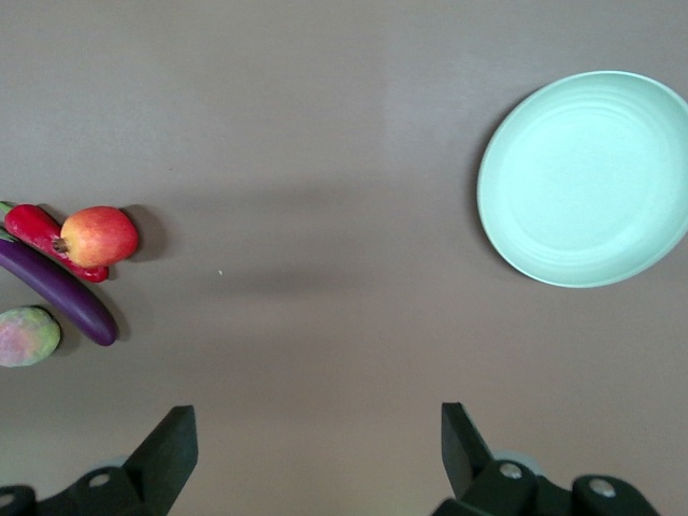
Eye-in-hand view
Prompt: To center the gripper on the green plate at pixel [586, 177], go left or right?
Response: Horizontally, the green plate at pixel [586, 177] is offset from the gripper to the right.

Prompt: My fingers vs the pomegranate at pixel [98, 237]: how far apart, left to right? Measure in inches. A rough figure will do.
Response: The TCP must translate sideways to align with the pomegranate at pixel [98, 237], by 10 inches left.

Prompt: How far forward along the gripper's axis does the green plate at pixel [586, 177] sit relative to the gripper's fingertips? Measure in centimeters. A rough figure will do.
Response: To be level with the green plate at pixel [586, 177], the gripper must still advance 30 centimeters.

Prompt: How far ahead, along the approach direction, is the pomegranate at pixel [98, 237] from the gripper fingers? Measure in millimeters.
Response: Measured along the approach axis, the fingertips are short of the pomegranate at pixel [98, 237] by 312 millimeters.

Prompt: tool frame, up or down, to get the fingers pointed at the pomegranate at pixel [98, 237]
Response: For pointing at the pomegranate at pixel [98, 237], the required vertical shift in the gripper's frame is up.

